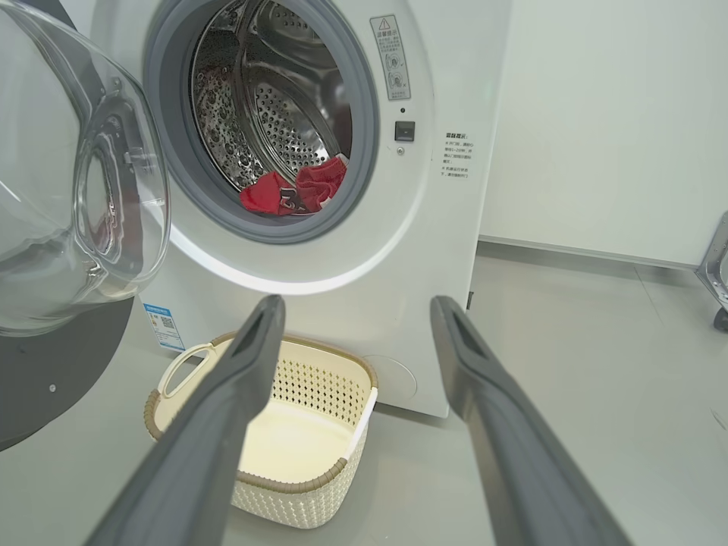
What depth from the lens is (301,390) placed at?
0.589 m

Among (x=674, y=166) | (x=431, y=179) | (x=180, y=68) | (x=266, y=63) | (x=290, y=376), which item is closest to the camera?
(x=431, y=179)

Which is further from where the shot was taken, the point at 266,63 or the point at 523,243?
the point at 523,243

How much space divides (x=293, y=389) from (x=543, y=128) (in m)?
0.761

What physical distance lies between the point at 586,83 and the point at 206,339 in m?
0.895

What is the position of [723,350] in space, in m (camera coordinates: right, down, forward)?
(0.716, 0.155, 0.757)

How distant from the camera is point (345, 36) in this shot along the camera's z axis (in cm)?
35.3

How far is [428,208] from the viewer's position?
407 mm

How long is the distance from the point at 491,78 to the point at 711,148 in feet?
2.445

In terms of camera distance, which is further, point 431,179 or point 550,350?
point 550,350

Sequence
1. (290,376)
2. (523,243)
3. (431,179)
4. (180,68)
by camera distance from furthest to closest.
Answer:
(523,243), (290,376), (180,68), (431,179)

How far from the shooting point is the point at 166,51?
415 mm

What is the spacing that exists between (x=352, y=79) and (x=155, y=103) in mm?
258

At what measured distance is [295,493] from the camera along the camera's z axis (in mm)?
367

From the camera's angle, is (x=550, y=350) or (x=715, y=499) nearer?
(x=715, y=499)

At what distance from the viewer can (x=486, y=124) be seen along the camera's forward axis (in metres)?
0.351

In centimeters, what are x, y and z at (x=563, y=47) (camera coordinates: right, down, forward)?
(39.9, -45.1, 75.0)

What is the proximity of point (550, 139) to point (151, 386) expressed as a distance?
963 millimetres

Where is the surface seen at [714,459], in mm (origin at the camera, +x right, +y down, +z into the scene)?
(518, 277, 555)

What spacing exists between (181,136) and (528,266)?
88.8cm

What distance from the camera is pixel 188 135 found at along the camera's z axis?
50.7 centimetres

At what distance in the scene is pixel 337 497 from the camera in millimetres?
425

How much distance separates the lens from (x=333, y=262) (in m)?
0.496
